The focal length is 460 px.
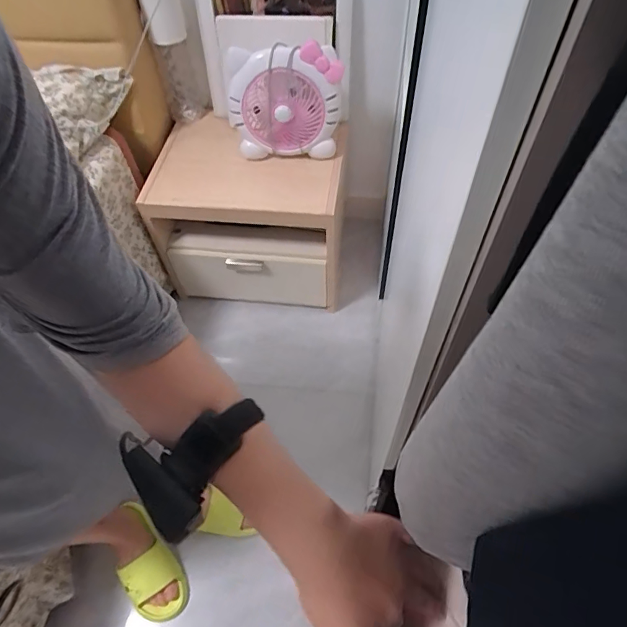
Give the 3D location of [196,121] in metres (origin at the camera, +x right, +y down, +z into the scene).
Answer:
(-0.319, -0.523, 1.239)

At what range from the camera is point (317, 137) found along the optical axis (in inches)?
42.94

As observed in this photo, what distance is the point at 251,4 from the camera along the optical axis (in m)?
1.01

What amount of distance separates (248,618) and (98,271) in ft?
2.93

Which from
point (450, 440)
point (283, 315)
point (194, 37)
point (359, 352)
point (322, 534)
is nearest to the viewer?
point (450, 440)

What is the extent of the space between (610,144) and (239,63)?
1041mm

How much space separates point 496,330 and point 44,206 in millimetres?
244

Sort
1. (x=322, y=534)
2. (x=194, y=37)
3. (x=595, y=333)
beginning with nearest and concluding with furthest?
(x=595, y=333), (x=322, y=534), (x=194, y=37)

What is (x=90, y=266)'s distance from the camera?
0.29 m

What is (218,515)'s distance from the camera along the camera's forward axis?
99.6 cm

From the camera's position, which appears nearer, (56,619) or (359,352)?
(56,619)

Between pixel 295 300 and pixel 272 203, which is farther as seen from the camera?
pixel 295 300

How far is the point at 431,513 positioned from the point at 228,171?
109.6 centimetres

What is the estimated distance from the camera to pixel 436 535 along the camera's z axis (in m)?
0.23

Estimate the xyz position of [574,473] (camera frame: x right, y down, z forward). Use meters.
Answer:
(0.072, 0.044, 0.125)

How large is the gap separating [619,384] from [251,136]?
110.5 cm

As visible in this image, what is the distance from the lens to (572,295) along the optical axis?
0.312ft

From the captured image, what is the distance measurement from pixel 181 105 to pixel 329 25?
436 mm

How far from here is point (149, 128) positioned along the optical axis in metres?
1.16

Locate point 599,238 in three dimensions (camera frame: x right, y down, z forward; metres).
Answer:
(0.054, -0.014, 0.086)

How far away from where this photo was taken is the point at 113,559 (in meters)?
0.95

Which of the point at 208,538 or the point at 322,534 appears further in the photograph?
the point at 208,538

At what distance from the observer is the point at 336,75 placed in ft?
3.19
